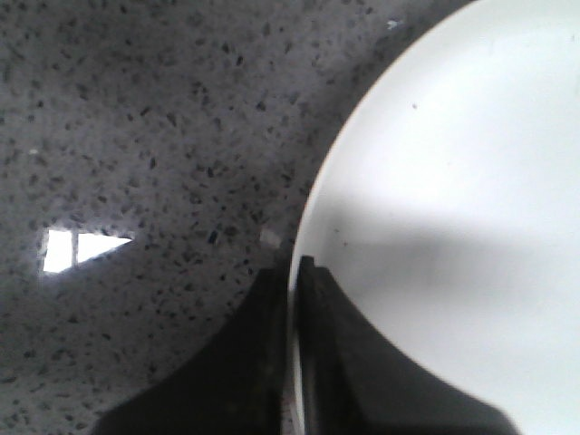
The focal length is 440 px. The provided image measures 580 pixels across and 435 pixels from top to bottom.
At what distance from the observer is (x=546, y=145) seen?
0.141 metres

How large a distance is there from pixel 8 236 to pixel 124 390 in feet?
0.164

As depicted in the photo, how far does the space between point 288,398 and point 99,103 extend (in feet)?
0.311

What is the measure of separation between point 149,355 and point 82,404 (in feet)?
0.069

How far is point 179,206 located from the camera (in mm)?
119

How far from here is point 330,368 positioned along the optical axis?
0.078m

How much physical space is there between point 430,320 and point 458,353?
15 millimetres

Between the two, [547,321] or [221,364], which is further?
[547,321]

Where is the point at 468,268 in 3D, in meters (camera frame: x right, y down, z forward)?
(0.055, 0.022, 0.139)

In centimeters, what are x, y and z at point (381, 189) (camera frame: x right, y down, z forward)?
(2.7, -0.2, 13.2)

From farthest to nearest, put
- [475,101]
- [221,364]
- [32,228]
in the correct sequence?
[475,101]
[32,228]
[221,364]

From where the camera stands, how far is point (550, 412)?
147 mm

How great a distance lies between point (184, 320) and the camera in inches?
4.80

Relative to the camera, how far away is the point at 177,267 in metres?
0.120

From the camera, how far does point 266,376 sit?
69 mm

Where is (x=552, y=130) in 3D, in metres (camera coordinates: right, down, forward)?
(0.082, -0.021, 0.141)

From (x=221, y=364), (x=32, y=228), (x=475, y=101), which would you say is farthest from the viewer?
(x=475, y=101)

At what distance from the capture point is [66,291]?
115mm

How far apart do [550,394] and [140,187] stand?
145 mm

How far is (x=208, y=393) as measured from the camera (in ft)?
0.207

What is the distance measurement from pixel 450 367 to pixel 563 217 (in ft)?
0.197

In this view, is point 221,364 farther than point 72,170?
No
